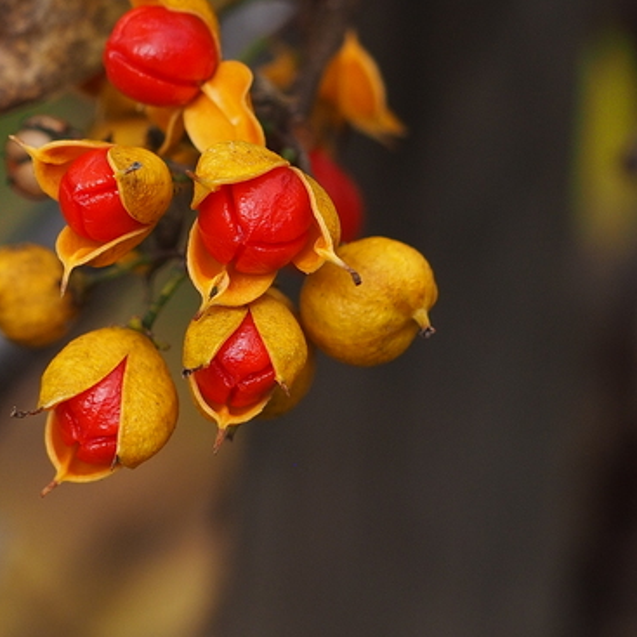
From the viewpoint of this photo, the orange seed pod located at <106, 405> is 0.098 metres away.
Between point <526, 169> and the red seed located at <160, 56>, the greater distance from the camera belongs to point <526, 169>.
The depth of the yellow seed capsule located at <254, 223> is 0.094 metres.
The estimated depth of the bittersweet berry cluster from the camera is 0.096 metres.
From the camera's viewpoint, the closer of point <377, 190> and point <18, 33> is point <18, 33>.
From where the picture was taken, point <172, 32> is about 0.103 metres away.
